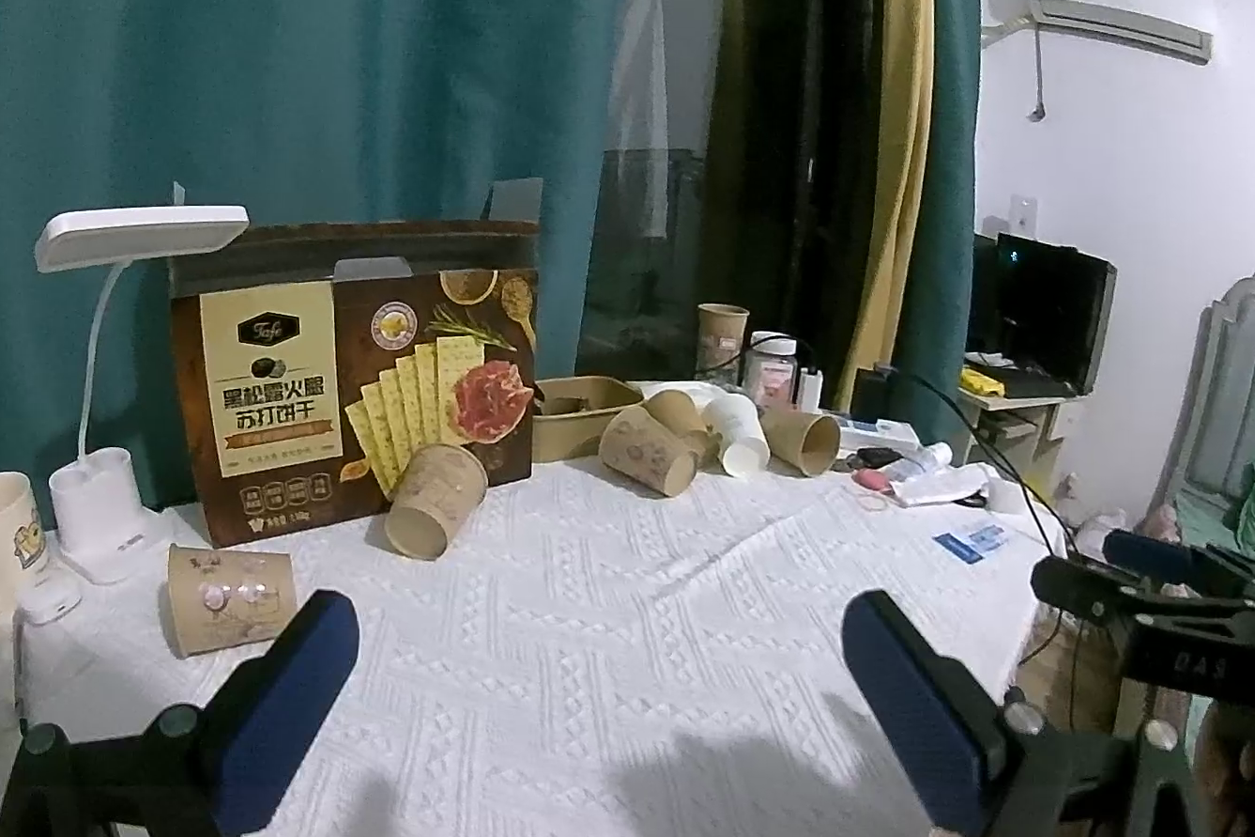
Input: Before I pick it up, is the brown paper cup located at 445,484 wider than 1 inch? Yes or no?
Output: yes
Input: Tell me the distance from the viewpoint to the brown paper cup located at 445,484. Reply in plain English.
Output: Its depth is about 18 inches.
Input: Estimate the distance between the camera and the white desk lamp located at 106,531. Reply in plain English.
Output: The camera is 14 inches from the white desk lamp located at 106,531.
